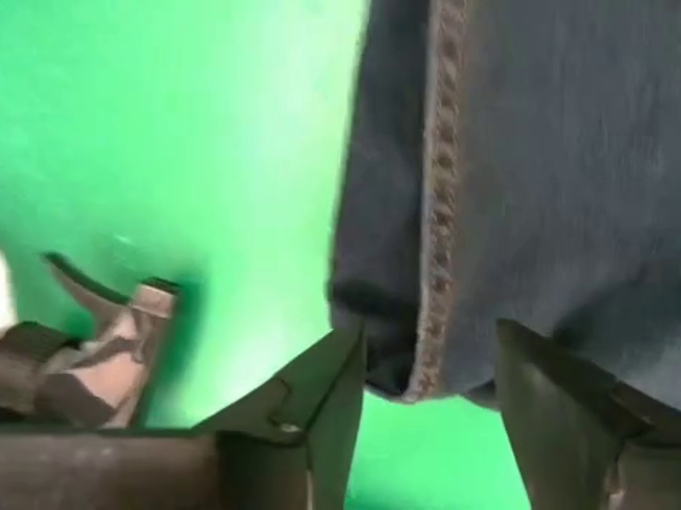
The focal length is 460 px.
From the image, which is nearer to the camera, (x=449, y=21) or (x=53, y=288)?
(x=449, y=21)

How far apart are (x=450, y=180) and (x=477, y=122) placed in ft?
0.074

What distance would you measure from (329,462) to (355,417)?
21 millimetres

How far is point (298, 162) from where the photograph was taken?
18.4 centimetres

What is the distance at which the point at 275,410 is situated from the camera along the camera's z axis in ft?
0.207

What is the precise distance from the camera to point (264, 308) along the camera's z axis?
202mm

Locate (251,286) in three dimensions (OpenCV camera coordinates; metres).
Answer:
(-0.038, 0.014, 0.200)

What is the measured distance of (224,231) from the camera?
19.6 centimetres

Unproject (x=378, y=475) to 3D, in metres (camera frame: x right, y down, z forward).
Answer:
(0.018, 0.106, 0.218)

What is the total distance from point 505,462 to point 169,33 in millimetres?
231

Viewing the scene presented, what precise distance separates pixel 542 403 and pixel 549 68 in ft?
0.415

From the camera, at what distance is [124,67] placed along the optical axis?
0.606 ft

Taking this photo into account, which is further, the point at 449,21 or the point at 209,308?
the point at 209,308

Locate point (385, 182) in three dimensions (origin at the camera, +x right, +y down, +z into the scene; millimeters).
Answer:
(17, -28, 175)

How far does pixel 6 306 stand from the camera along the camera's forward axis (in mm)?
210

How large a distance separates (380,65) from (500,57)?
42mm

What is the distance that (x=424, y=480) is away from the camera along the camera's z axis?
215 millimetres

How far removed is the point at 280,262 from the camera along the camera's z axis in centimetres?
19.6

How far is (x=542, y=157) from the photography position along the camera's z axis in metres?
0.163

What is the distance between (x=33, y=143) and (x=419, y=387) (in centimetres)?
18.8
